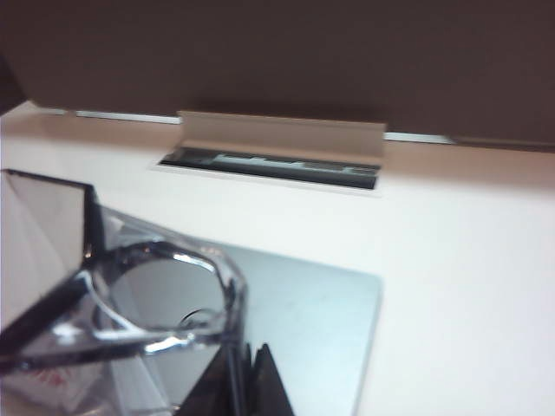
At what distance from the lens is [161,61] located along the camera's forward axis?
690 mm

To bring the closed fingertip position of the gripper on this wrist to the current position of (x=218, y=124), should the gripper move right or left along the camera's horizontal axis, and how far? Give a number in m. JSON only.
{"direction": "left", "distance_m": 0.103}

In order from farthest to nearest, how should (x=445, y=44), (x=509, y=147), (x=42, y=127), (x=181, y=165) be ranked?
1. (x=42, y=127)
2. (x=181, y=165)
3. (x=509, y=147)
4. (x=445, y=44)

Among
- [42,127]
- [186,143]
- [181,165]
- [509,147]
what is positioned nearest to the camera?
[509,147]

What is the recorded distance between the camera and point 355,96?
23.94 inches

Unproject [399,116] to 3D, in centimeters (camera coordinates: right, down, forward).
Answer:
(17.9, -13.8, 60.6)

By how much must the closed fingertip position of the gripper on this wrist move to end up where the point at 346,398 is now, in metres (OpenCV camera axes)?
(0.061, 0.119, 0.228)

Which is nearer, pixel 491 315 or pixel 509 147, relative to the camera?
pixel 491 315

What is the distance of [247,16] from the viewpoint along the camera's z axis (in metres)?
0.58

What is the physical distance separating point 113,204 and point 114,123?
0.30 metres

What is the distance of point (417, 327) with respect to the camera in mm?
388

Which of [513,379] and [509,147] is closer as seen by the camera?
[513,379]

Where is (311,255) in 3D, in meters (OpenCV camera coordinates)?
(0.035, 0.059, 0.477)

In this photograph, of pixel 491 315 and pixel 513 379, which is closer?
pixel 513 379

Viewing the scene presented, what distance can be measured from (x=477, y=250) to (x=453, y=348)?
136mm

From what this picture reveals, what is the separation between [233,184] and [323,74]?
0.22 m

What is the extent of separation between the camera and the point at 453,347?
1.207 ft

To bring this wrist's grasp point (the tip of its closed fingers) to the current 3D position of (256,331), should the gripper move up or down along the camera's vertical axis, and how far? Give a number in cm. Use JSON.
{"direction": "down", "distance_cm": 8.3}

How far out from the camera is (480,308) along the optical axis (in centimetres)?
39.5

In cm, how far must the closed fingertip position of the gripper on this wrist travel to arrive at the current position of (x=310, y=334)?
29.1

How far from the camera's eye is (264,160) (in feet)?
2.14

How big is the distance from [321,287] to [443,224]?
189 mm

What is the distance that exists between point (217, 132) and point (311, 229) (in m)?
0.30

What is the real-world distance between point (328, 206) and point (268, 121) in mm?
200

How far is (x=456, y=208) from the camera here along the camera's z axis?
511mm

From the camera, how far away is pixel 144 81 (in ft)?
2.41

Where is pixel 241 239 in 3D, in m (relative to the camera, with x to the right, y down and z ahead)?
(-0.053, 0.043, 0.514)
